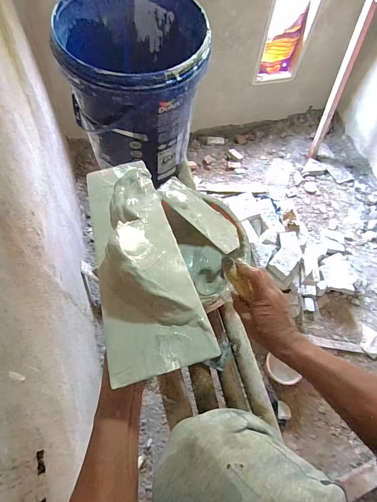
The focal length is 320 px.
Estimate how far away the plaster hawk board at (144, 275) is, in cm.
37.5
